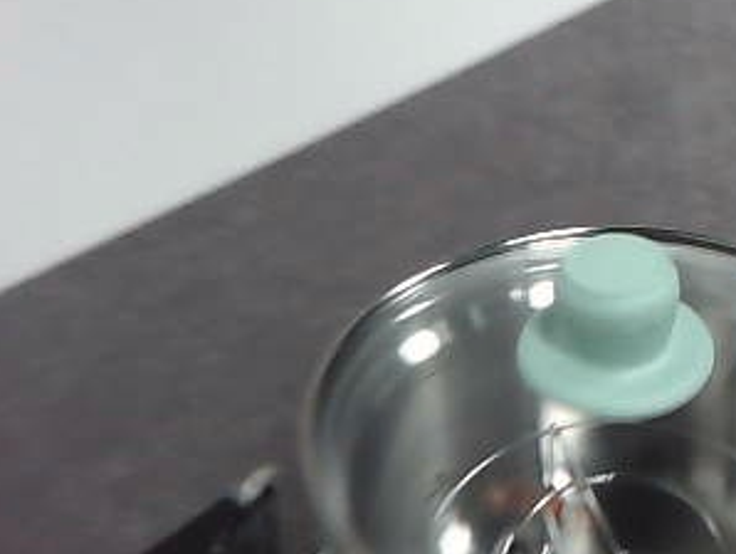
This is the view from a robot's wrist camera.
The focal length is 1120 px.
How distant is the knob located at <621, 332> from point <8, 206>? 43.9 centimetres
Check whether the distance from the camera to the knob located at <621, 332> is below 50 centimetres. Yes
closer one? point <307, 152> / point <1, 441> Point <1, 441>
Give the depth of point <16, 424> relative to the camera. 54.0 centimetres
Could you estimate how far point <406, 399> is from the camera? 32.5 centimetres
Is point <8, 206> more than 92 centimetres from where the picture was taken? No
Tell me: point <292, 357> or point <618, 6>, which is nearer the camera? Point <292, 357>
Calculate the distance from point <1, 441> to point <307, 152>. 27.0 centimetres
